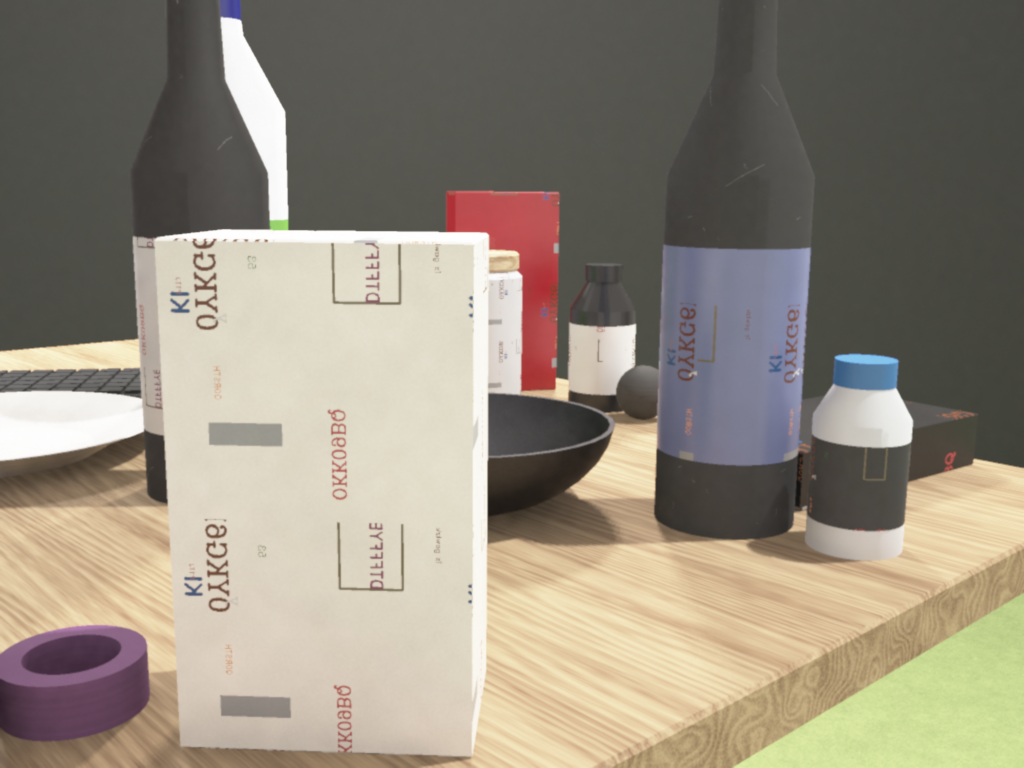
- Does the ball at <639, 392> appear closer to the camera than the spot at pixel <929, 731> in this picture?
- yes
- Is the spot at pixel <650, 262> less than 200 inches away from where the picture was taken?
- yes
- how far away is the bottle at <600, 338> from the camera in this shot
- about 33.2 inches
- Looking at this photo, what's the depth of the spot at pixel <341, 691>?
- about 13.0 inches
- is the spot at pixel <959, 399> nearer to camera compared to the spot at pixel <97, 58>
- no
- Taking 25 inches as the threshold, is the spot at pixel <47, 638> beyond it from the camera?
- no
